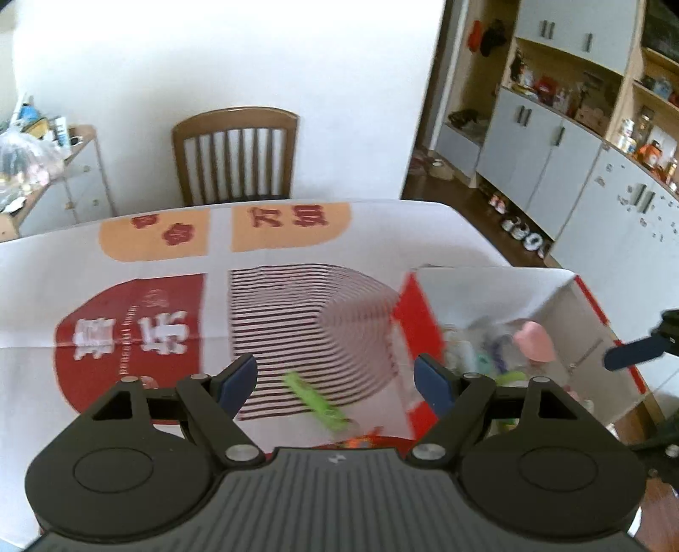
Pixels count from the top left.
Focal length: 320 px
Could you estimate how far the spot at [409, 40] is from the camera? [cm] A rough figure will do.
Estimated at 92 cm.
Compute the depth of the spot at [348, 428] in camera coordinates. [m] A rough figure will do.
Approximately 0.30 m.
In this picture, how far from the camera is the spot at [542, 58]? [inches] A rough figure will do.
Maybe 64 in.
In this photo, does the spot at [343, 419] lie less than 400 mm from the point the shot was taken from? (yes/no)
yes
